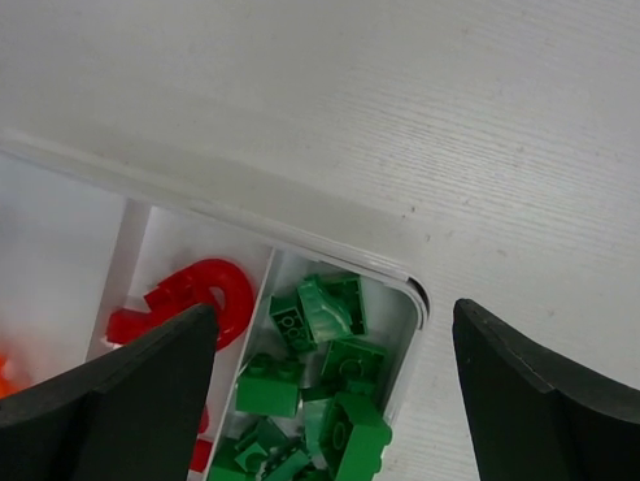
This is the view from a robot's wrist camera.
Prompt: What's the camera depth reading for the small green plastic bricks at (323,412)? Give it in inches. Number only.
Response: 10.4

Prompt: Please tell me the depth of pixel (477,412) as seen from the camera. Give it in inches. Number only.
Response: 4.7

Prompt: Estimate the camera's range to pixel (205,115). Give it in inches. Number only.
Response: 11.6

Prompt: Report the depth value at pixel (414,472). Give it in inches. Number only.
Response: 12.0

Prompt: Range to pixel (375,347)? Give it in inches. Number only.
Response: 11.0

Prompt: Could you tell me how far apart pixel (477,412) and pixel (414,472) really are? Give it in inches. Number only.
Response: 8.4

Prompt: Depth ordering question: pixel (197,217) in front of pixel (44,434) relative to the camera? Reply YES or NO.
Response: NO

